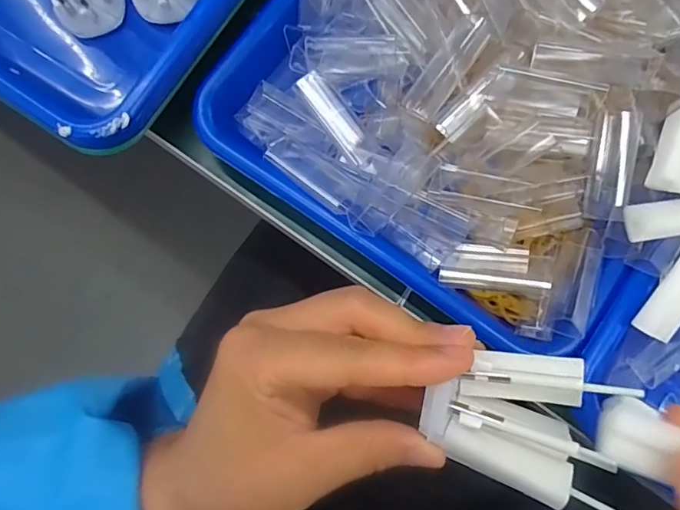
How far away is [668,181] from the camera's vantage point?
0.245 meters

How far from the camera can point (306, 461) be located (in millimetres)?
198

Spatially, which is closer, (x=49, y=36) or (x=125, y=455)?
(x=125, y=455)

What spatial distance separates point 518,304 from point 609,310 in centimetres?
4.5

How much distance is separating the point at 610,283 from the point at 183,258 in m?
1.299

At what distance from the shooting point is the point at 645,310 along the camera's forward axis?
0.857 ft

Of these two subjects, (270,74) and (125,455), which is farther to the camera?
(270,74)

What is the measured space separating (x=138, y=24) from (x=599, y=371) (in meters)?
0.324

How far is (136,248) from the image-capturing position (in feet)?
4.581

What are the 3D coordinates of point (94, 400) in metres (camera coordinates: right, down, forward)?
(-0.111, 0.066, 0.242)

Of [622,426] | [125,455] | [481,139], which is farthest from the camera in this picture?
[481,139]

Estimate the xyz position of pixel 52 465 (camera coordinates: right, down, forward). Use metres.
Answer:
(-0.121, 0.088, 0.225)

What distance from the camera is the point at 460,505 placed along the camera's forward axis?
1.167 ft

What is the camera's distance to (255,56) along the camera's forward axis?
30.5 centimetres

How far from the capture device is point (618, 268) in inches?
11.02

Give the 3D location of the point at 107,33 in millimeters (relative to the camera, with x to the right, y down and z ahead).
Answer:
(-137, -131, 305)

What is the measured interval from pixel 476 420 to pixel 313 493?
0.218ft

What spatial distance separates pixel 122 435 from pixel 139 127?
0.159m

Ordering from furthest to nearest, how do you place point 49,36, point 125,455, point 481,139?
point 49,36
point 481,139
point 125,455

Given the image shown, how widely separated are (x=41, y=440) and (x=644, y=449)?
9.42 inches

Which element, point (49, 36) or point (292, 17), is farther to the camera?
point (49, 36)

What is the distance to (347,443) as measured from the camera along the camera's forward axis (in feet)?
0.661

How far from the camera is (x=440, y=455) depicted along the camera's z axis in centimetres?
20.2
